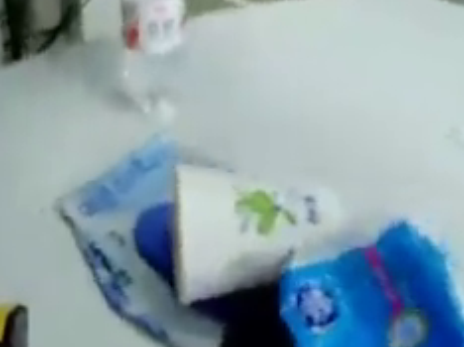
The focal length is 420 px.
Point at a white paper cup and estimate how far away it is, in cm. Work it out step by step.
Pixel: (240, 225)
Edges: (175, 233), (328, 233)
Apparent size = 328 - 175 = 153 px
Physical size: about 7.2 cm
Distance = focal length * physical size / apparent size = 420 * 7.2 / 153 = 19.8 cm
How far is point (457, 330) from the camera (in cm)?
14.7
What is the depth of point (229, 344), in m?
0.19
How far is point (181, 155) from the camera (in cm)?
31.9
